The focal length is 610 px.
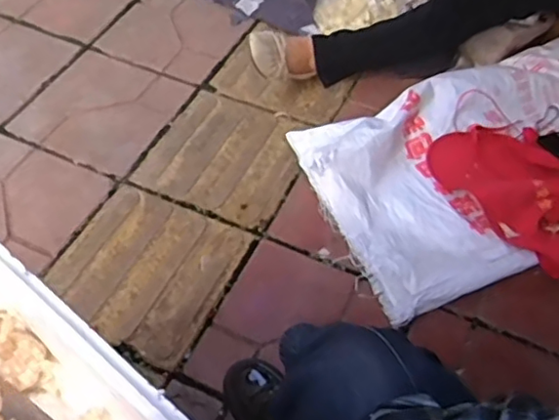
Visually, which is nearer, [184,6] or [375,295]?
[375,295]

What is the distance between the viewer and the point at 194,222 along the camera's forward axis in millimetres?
1137

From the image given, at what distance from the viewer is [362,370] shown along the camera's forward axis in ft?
1.533

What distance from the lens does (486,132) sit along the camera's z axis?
1.246 m

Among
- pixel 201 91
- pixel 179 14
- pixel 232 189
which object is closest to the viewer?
pixel 232 189

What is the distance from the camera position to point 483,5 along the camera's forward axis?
1347 mm

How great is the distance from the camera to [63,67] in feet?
4.600

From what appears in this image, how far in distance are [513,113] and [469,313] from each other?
51.3 centimetres

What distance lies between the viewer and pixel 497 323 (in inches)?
40.93

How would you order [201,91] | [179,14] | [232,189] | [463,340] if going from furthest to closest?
1. [179,14]
2. [201,91]
3. [232,189]
4. [463,340]

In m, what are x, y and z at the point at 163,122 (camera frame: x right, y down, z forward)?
(-0.246, -0.184, 1.299)

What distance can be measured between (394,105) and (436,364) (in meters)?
0.833

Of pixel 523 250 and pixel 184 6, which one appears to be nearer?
pixel 523 250

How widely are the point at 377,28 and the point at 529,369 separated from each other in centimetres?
78.3

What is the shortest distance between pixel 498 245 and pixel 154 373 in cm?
64.9

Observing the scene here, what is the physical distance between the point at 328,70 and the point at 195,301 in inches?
24.40

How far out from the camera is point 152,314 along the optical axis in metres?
1.023

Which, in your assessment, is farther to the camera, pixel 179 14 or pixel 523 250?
pixel 179 14

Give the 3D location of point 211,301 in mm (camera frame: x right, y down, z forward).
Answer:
(-117, 157, 1041)

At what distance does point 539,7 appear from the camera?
1.378 m

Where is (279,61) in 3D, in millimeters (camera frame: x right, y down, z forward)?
(0, -303, 1253)

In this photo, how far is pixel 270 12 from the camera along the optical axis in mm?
1567

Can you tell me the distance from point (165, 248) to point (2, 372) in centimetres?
48.2
